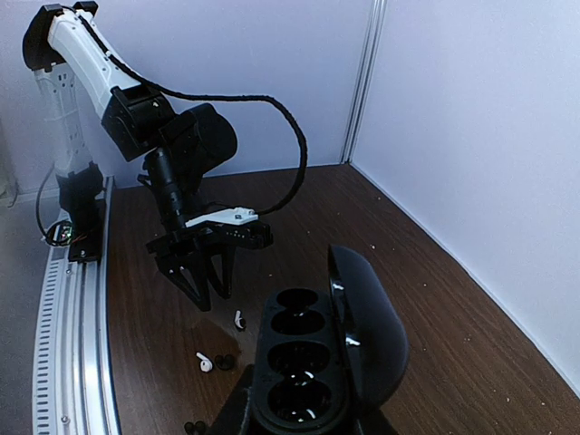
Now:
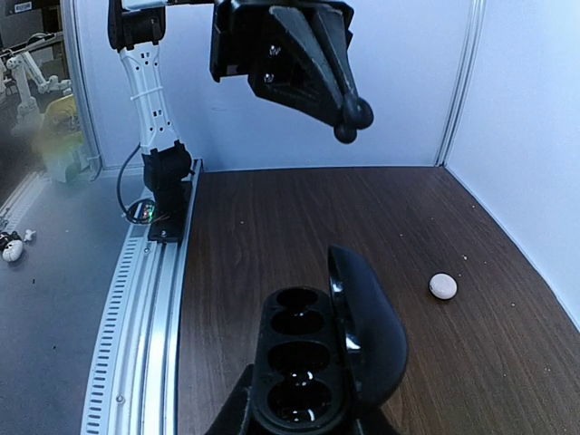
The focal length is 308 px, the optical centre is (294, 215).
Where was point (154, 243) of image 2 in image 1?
[75, 263]
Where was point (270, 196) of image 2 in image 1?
hidden
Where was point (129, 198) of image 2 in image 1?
[47, 221]
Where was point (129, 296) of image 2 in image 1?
[57, 319]
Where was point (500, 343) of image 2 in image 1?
[416, 321]
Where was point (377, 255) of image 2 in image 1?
[286, 253]
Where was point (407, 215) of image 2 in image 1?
[313, 212]
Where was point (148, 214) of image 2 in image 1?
[66, 235]
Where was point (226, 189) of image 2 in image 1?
[138, 204]
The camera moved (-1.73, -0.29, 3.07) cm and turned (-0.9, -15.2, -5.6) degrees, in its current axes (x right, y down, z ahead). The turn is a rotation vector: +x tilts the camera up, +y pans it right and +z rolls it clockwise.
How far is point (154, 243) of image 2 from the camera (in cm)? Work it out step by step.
Match in image 1: (75, 263)
Lens distortion: too large to triangulate
Depth ≈ 52.7 cm
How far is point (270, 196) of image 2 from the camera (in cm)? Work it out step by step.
Match in image 1: hidden, so can't triangulate
Depth ≈ 66.7 cm
